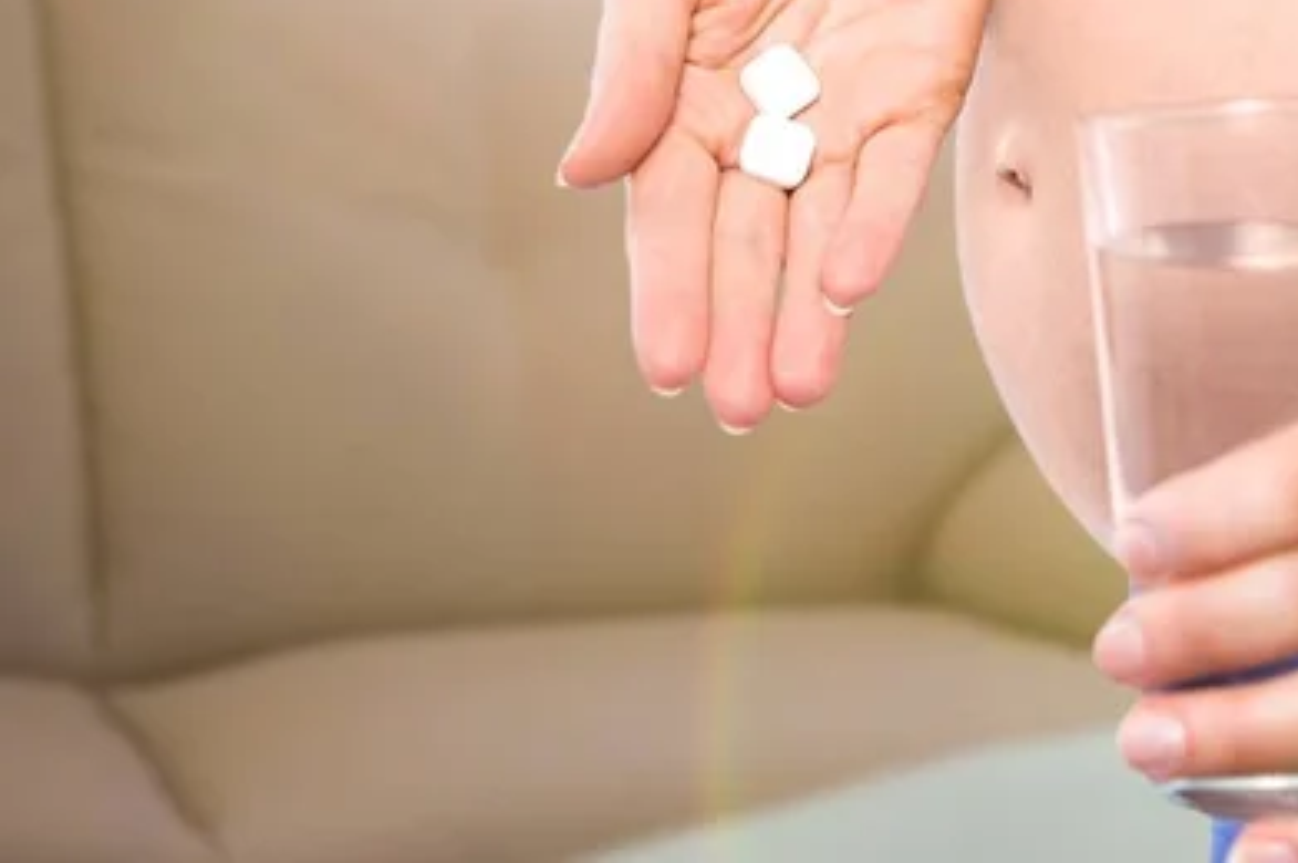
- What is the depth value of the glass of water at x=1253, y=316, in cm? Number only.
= 61.8
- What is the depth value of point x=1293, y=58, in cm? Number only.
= 73.5
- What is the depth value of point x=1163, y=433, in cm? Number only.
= 63.1
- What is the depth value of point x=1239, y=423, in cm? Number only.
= 62.4
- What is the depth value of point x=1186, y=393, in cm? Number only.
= 62.5
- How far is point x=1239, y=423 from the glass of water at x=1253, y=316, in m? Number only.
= 0.021
